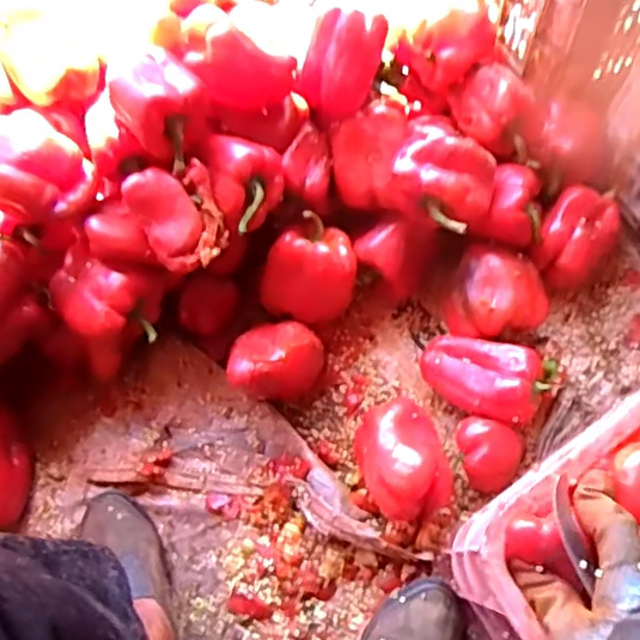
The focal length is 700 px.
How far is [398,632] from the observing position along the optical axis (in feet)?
2.262

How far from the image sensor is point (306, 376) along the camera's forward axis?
0.754m

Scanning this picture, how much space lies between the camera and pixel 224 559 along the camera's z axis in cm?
77.0

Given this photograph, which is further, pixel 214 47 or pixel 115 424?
pixel 115 424

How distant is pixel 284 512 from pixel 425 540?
15.0 cm

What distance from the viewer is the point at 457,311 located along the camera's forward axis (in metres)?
0.777

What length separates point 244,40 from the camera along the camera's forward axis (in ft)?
2.257

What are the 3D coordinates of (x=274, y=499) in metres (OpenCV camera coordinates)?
(-0.049, 0.192, 0.771)

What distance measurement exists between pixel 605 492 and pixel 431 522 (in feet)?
1.028

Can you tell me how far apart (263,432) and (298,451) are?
53 mm

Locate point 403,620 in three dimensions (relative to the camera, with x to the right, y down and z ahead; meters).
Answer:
(0.079, 0.284, 0.693)

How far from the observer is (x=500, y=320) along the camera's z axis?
2.442 ft

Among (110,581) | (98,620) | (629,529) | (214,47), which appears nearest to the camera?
(629,529)

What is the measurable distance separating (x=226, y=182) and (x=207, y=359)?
9.15 inches

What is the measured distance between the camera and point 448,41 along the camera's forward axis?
0.744m

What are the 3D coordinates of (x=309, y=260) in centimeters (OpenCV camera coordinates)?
(-1.2, -6.5, 75.5)

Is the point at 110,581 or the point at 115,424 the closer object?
the point at 110,581

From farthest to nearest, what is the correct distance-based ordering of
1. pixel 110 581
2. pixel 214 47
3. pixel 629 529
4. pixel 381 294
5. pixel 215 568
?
pixel 381 294
pixel 215 568
pixel 214 47
pixel 110 581
pixel 629 529

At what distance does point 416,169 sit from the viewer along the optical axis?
0.715 m

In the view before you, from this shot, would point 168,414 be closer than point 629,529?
No

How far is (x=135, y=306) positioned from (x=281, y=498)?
0.257m

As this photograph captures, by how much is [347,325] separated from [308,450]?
15.5 centimetres

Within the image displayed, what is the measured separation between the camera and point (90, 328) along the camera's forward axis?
27.93 inches
